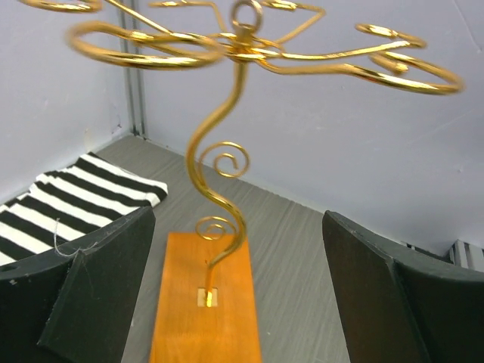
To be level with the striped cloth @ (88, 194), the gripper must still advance 21.9 centimeters.
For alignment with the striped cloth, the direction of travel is left.
